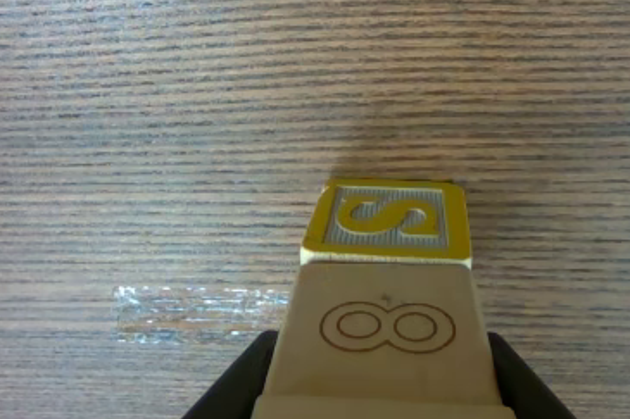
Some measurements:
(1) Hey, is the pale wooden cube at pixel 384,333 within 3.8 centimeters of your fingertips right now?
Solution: yes
